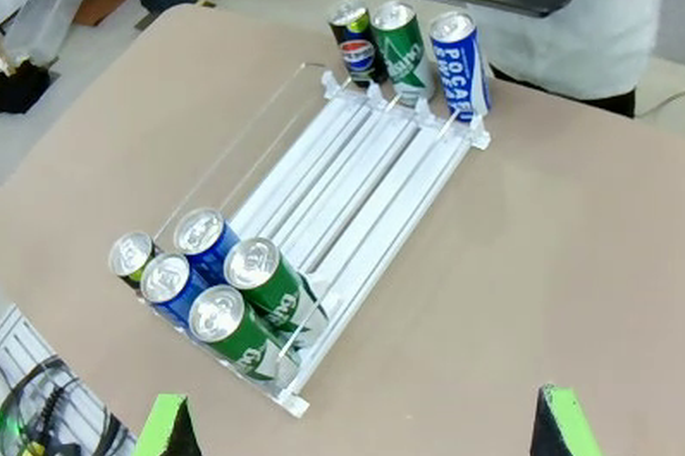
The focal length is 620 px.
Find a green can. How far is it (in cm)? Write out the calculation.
Pixel: (259, 269)
Edges: (259, 308), (296, 273)
Span in pixels = √((296 - 259)² + (308 - 273)²) = 51 px
Actual span ≈ 4.6 cm
Depth = focal length × actual span / span in pixels = 620 × 4.6 / 51 = 55.9 cm
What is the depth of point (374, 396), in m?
0.576
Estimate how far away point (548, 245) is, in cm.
61.9
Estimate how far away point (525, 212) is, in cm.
64.8
